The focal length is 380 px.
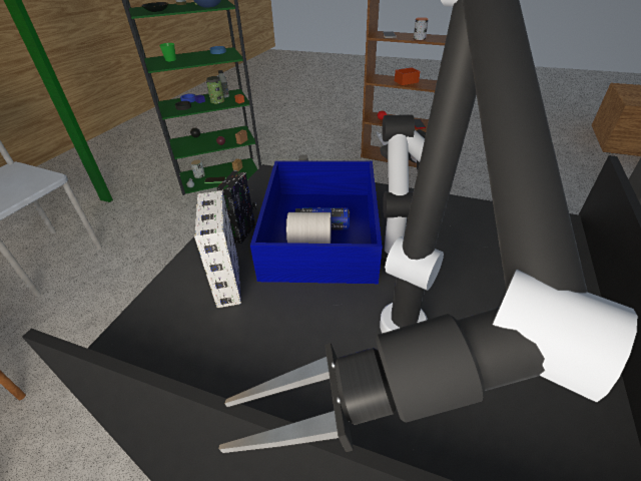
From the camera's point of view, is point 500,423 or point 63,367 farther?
point 63,367

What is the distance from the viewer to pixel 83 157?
2.298m

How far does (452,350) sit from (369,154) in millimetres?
2710

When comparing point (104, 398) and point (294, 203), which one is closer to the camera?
point (104, 398)

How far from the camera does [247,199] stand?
41.12 inches

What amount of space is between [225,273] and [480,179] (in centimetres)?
224.1

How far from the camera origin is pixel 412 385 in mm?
275

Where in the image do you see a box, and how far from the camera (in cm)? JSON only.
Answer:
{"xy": [237, 204], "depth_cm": 99.4}

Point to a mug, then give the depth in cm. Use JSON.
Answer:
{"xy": [308, 227], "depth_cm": 95.1}

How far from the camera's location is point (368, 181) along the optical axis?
1191mm

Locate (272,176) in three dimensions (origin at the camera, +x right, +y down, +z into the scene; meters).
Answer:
(-0.138, -0.185, 1.098)

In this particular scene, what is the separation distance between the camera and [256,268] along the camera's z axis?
2.996 ft

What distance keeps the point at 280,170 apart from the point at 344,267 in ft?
1.440

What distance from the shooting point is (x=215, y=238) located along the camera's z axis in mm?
758

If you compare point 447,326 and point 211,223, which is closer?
point 447,326

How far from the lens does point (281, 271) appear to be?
0.915 meters

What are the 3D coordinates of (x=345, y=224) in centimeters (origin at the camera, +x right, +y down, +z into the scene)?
(6.8, -4.3, 105.0)

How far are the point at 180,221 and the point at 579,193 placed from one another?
8.269 ft

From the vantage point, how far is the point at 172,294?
0.921 metres
